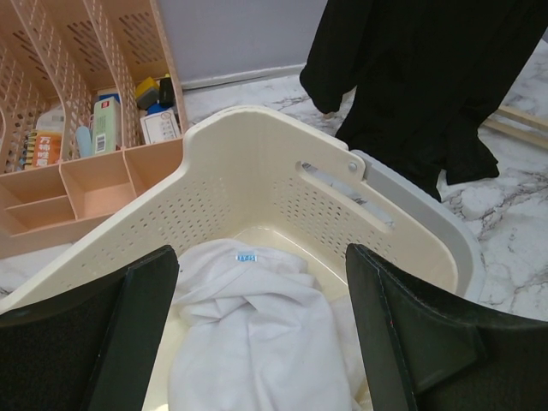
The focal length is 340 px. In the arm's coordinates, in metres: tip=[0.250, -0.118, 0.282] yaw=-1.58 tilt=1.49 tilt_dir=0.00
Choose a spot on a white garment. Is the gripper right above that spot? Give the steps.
White garment: pixel (259, 350)
Where the gripper would land: (273, 356)
Error right in the image ≈ -0.013 m
Error up in the image ≈ 0.007 m
Image right, in the arm's axes = (cos(yaw), sin(yaw)) = (cos(-1.58), sin(-1.58)) = (-0.009, -1.000)
Image up, in the arm's axes = (-sin(yaw), cos(yaw)) = (1.000, -0.009)
Move = error right * image right + error up * image up = -0.013 * (-0.009, -1.000) + 0.007 * (1.000, -0.009) = (0.007, 0.013) m
Goal = tip + move = (0.250, -0.118) + (0.007, 0.013) = (0.257, -0.105) m
Distance to move = sqrt(0.007^2 + 0.013^2) = 0.015 m
Lined up (within 0.02 m)? 0.015 < 0.02, so yes
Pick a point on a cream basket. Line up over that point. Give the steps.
Cream basket: pixel (242, 186)
Where the gripper would land: (273, 356)
Error right in the image ≈ -0.036 m
Error up in the image ≈ 0.180 m
Image right, in the arm's axes = (cos(yaw), sin(yaw)) = (cos(-1.58), sin(-1.58)) = (-0.009, -1.000)
Image up, in the arm's axes = (-sin(yaw), cos(yaw)) = (1.000, -0.009)
Move = error right * image right + error up * image up = -0.036 * (-0.009, -1.000) + 0.180 * (1.000, -0.009) = (0.180, 0.034) m
Goal = tip + move = (0.250, -0.118) + (0.180, 0.034) = (0.430, -0.084) m
Distance to move = sqrt(0.180^2 + 0.034^2) = 0.183 m
Lined up already (within 0.02 m)? 0.183 >= 0.02, so no
